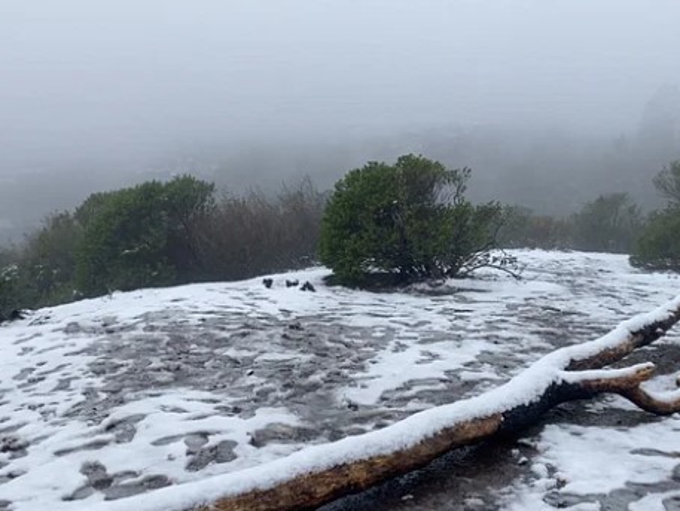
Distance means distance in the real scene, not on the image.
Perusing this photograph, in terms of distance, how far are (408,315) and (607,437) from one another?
4215 millimetres

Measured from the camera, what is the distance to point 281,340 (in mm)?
6965

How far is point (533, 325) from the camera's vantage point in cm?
774

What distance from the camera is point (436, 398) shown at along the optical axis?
199 inches

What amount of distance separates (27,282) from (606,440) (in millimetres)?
19335

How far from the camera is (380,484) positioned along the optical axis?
3585 millimetres

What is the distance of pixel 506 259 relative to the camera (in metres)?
12.2

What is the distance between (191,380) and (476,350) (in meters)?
2.63

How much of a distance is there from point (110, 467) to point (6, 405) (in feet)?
5.99

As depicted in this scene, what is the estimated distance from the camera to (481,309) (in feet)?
28.7

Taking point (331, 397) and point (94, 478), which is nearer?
point (94, 478)

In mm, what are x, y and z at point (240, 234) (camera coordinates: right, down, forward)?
(-2457, -514, 17063)

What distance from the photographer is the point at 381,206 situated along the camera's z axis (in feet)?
34.9

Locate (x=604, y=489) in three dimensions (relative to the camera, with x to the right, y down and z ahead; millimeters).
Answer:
(1351, 1191, 3517)

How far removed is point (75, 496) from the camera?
353 cm

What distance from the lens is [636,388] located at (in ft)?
15.2

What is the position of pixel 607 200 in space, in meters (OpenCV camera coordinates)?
(14.42, -2.96, 37.13)

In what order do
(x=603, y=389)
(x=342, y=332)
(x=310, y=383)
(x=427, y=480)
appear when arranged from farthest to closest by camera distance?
(x=342, y=332) > (x=310, y=383) > (x=603, y=389) > (x=427, y=480)

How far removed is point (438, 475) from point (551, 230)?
1413 inches

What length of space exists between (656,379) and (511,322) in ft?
7.63

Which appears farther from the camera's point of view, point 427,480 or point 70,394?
point 70,394

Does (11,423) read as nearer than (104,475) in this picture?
No

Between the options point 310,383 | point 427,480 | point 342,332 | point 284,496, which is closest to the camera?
point 284,496
